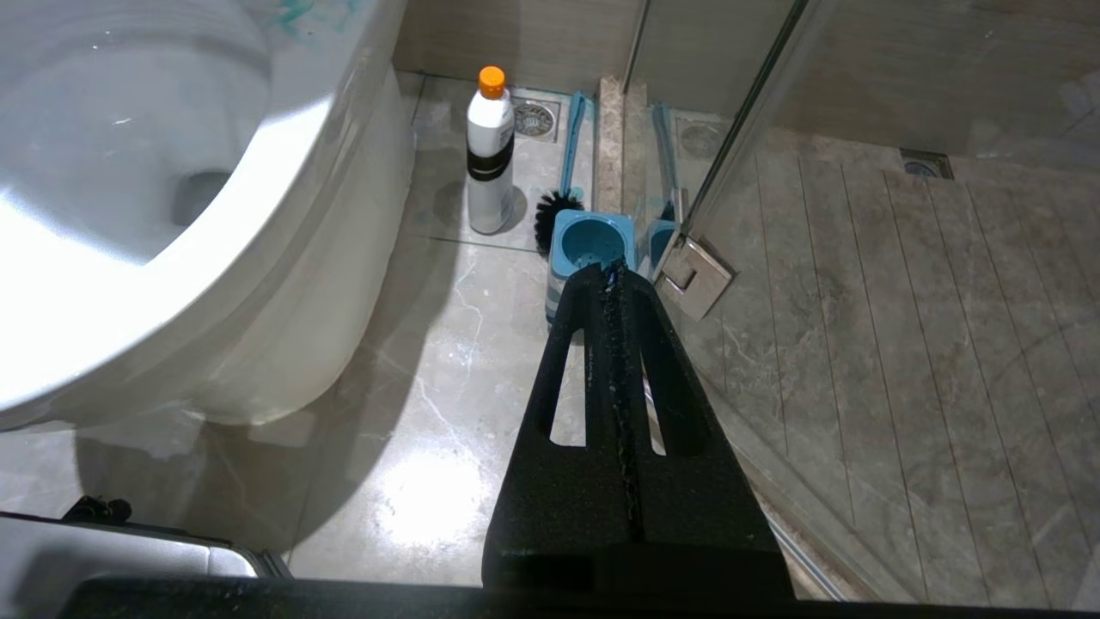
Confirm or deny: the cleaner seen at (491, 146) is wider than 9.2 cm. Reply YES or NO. NO
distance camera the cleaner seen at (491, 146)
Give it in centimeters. The camera is 72.4 cm from the cleaner seen at (491, 146).
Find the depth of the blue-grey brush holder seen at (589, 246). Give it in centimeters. Estimated at 73.1 cm.
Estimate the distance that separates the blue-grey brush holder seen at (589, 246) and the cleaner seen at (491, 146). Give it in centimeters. 18.3 cm
